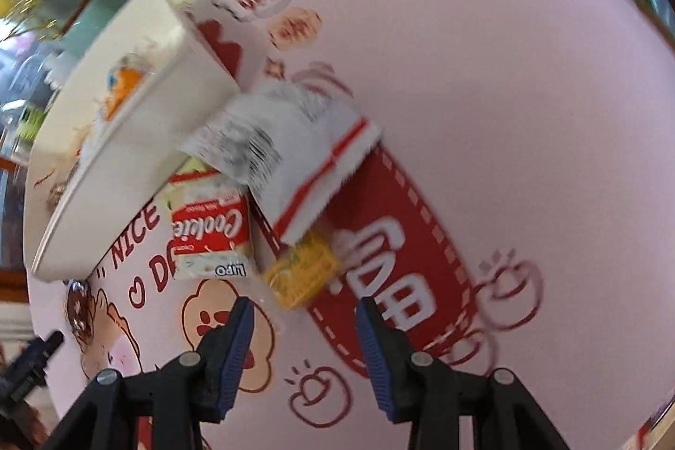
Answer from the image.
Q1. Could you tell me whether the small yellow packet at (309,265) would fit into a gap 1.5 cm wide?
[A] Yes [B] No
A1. B

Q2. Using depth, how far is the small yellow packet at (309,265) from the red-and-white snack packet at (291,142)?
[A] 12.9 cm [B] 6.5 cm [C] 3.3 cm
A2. B

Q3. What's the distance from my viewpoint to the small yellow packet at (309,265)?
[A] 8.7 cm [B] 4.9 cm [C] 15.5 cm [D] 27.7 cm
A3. C

